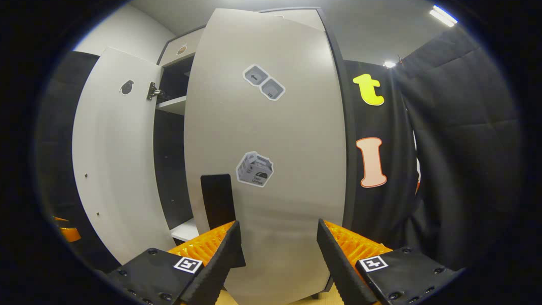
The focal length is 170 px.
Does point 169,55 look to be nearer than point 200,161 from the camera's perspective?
No

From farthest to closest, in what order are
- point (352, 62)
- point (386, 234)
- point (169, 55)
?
point (352, 62) → point (386, 234) → point (169, 55)

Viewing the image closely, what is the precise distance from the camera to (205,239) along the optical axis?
10.2cm

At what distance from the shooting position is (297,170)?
0.889 feet

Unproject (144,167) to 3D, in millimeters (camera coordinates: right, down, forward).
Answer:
(-352, 46, 346)

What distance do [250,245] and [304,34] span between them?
21.14 inches

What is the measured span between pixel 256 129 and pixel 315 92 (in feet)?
0.434

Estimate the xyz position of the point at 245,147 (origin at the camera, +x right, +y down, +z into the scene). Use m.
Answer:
(-0.044, -0.010, 0.282)

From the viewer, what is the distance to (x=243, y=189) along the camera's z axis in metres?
0.284

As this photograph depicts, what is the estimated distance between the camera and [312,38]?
0.261 metres

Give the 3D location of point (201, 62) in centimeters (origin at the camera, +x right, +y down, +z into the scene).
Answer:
(-16.4, -23.9, 29.6)

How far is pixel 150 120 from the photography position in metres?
0.360

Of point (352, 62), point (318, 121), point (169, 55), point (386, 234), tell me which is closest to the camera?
point (318, 121)

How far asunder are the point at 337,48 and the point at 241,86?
22.6 centimetres

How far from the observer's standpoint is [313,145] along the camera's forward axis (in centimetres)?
26.6

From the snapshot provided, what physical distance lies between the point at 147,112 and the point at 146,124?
0.133 feet

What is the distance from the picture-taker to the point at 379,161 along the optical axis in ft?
2.507

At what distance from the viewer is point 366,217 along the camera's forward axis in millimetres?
743

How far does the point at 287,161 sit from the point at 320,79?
18.2 cm

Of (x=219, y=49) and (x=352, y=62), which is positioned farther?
(x=352, y=62)

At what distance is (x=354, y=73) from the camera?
84.3 cm

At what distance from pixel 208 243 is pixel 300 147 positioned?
21.6 cm

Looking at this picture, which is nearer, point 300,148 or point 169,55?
point 300,148
